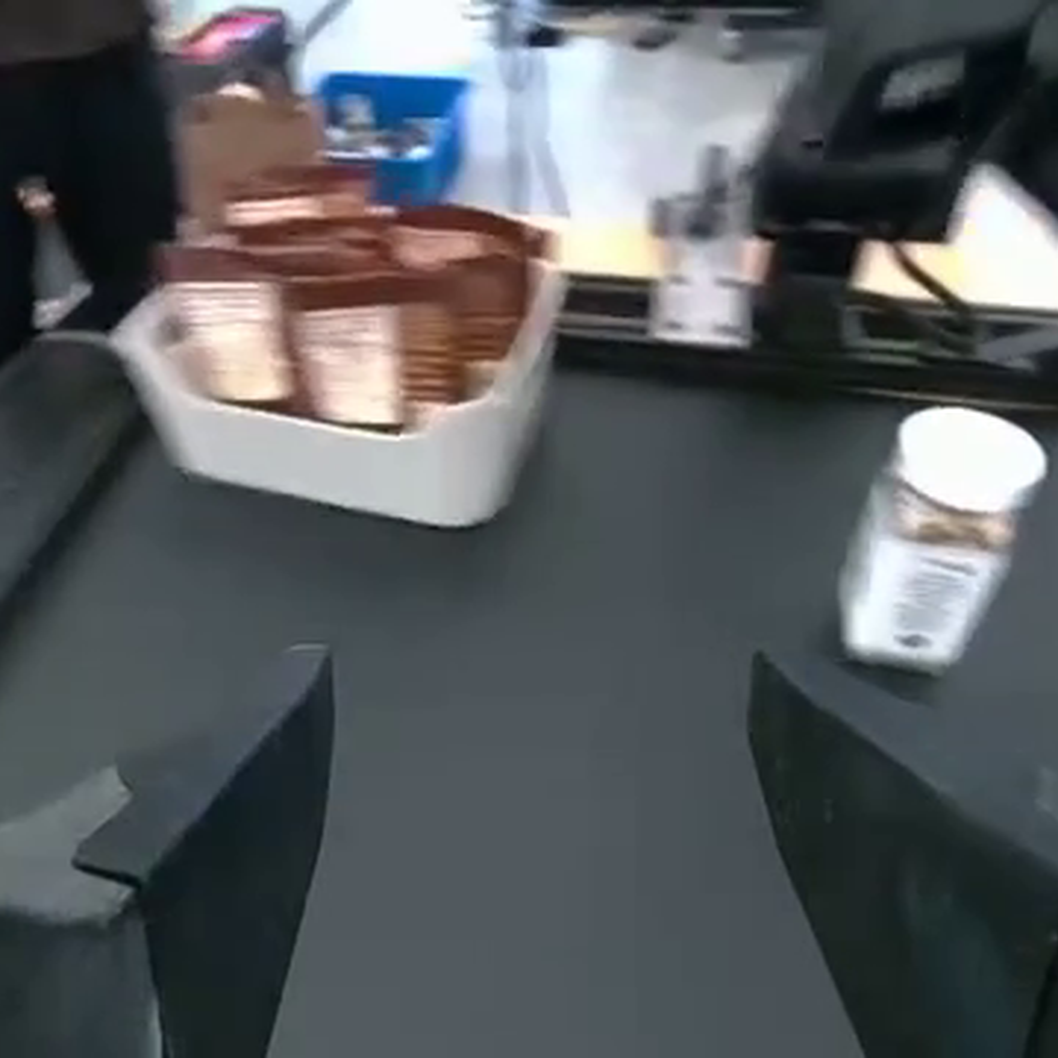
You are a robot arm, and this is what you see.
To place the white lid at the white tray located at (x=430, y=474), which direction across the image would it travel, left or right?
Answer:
Left.
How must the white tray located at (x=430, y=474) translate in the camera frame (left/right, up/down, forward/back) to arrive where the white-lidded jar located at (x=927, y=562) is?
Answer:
Right: 189 millimetres / down: 39 millimetres / back: 89 millimetres.
